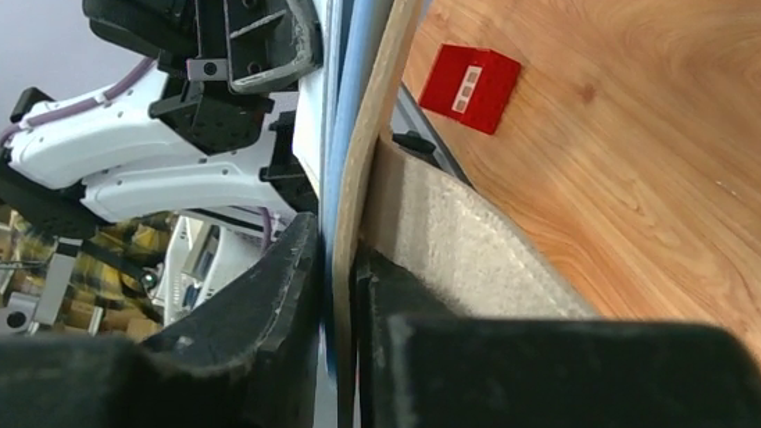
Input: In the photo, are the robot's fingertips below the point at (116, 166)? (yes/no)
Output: Yes.
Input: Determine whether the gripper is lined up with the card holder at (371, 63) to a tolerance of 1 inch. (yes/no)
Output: No.
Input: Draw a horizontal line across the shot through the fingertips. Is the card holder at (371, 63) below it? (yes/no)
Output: No.
